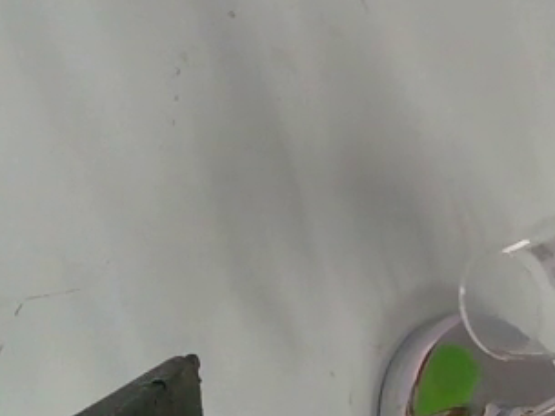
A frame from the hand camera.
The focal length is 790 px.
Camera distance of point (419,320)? Somewhere near 470 mm.
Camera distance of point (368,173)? Somewhere near 489 mm.
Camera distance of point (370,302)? Somewhere near 458 mm.
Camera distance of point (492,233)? Somewhere near 525 mm.
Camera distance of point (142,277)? Somewhere near 398 mm.
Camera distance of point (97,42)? Somewhere near 432 mm.
